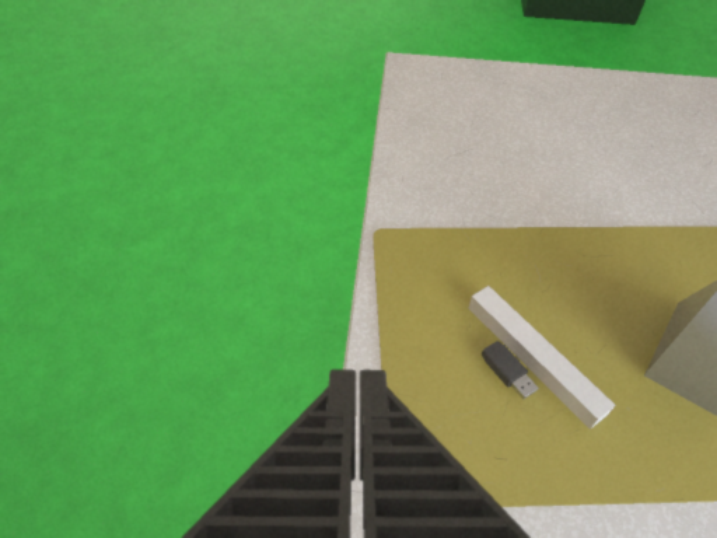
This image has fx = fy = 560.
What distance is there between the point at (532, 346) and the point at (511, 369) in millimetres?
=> 21 millimetres.
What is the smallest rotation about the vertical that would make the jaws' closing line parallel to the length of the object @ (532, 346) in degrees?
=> 54 degrees.
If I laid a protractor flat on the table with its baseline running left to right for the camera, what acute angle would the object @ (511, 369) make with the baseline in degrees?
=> 58 degrees.
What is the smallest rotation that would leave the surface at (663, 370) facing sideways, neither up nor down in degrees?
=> 0 degrees.
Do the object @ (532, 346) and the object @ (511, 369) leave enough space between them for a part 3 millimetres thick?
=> Yes.
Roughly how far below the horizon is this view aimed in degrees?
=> 51 degrees.
